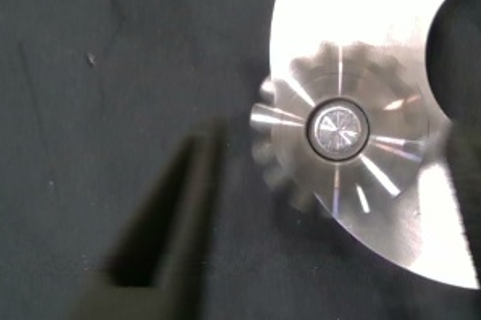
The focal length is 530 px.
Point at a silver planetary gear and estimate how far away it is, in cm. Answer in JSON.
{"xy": [341, 118], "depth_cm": 12.4}
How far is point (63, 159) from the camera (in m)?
0.162
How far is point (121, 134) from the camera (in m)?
0.160
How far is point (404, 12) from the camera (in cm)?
14.7
